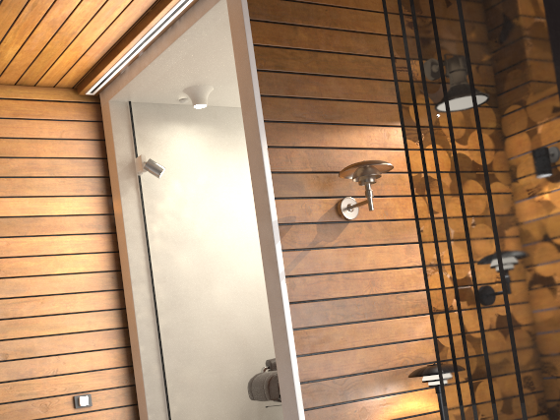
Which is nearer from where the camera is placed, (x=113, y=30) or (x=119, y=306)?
(x=113, y=30)

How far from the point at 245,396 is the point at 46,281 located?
1.61 metres

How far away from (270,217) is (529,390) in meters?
2.78

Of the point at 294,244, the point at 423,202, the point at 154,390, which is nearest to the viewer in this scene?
the point at 423,202

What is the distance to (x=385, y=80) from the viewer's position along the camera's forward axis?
5.02m

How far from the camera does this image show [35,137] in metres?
5.99

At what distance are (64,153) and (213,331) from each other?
1605mm

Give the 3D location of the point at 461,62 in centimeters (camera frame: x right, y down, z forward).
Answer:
(39, -31, 189)

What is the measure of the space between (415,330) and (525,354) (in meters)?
3.05

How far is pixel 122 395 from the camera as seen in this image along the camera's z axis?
5890 millimetres

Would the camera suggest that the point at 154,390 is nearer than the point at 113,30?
No

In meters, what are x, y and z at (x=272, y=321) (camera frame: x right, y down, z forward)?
(-0.04, 0.57, 4.40)

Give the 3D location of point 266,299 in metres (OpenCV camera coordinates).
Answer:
(-0.10, 0.67, 6.45)

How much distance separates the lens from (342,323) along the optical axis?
447 cm

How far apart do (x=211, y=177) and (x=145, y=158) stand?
585mm

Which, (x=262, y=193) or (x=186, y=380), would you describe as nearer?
(x=262, y=193)

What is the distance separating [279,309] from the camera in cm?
435

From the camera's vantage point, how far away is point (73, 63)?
5.76 meters

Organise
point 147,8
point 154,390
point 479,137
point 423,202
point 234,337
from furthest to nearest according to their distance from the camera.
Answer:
1. point 234,337
2. point 154,390
3. point 147,8
4. point 423,202
5. point 479,137

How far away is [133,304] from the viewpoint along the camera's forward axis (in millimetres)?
5898

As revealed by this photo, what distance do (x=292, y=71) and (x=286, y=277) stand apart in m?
1.10

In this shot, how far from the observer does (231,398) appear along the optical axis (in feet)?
20.1

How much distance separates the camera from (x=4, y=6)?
482 centimetres
